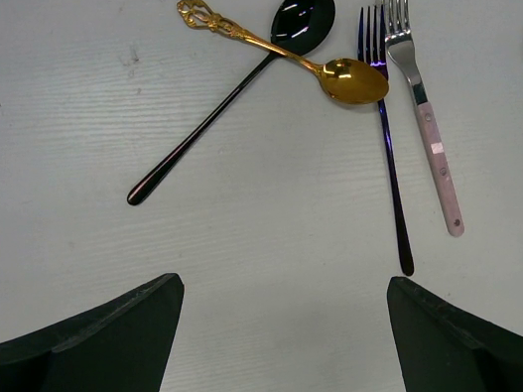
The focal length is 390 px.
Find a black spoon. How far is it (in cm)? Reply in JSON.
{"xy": [304, 20], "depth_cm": 27.5}
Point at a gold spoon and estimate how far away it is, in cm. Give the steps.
Pixel: (349, 81)
Opposite edges: (182, 16), (385, 94)
Apparent span = sqrt((385 - 182)^2 + (94 - 16)^2) = 217 px
Physical span: about 15.8 cm
Distance = focal length * physical span / apparent span = 390 * 15.8 / 217 = 28.4 cm
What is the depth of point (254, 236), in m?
0.301
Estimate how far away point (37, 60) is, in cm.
26.0
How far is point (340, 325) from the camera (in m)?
0.322
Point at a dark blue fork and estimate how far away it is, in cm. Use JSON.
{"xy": [372, 52], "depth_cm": 30.2}
